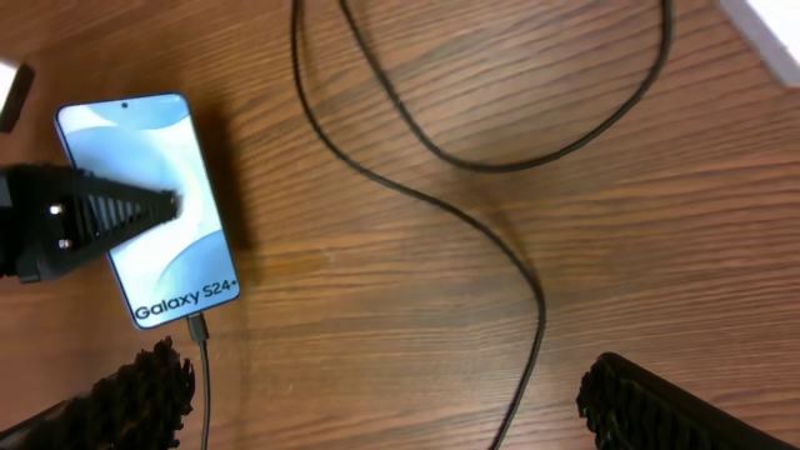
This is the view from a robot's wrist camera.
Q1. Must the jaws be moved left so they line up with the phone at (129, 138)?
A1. yep

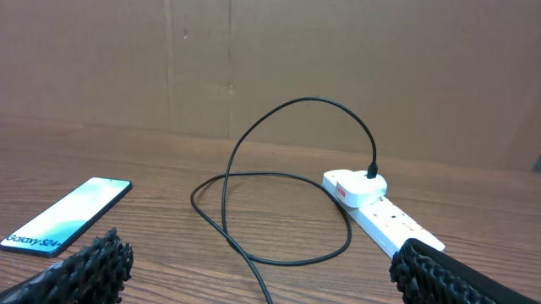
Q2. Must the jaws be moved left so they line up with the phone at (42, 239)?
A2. yep

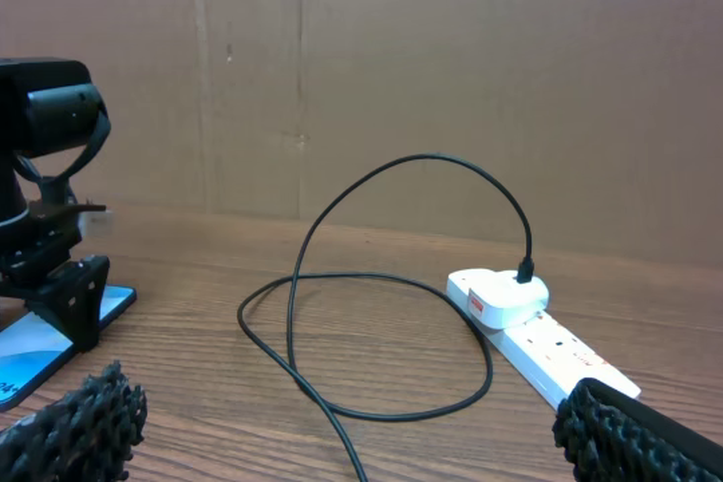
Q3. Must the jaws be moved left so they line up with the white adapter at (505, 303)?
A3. nope

